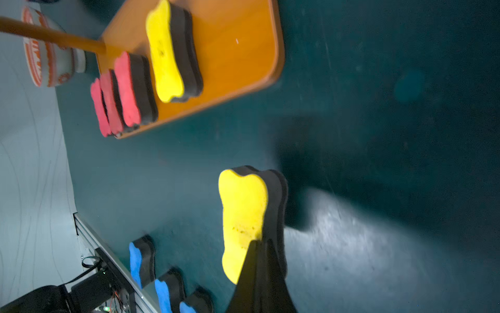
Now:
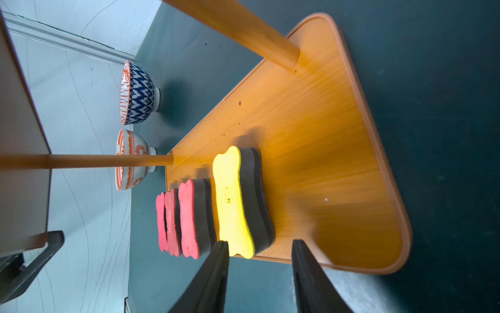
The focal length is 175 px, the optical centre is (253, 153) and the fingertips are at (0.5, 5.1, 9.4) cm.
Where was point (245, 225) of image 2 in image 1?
[176, 69]
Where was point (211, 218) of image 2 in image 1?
[150, 87]
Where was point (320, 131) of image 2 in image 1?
out of view
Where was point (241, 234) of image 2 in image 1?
[174, 79]
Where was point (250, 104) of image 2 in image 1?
out of view
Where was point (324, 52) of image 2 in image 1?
out of view
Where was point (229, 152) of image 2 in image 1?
[160, 7]
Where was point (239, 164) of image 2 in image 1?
[169, 16]
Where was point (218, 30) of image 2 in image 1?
out of view
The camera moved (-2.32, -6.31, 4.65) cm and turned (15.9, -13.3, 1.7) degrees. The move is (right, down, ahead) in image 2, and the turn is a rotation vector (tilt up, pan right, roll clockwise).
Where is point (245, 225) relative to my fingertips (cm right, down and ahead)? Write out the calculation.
In image 1: (176, 69)
Lens distortion: small, but non-square pixels can throw off triangulation
Depth by eye ~ 11.5 cm
Right of the camera ~ -0.5 cm
Down from the camera ~ 4.4 cm
From the fingertips = (right, down, depth) - fingertips = (-0.5, 4.4, 11.5) - (0.5, 5.1, 9.4) = (-1.0, -0.7, 2.1) cm
Is that point where the fingertips would close? no
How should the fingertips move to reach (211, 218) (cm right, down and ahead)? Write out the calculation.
In image 1: (150, 87)
Lens distortion: small, but non-square pixels can throw off triangulation
Depth by eye ~ 17.5 cm
Right of the camera ~ -4.2 cm
Down from the camera ~ 6.1 cm
From the fingertips = (right, down, depth) - fingertips = (-4.2, 6.1, 17.5) - (0.5, 5.1, 9.4) = (-4.7, 1.0, 8.1) cm
Is that point where the fingertips would close? no
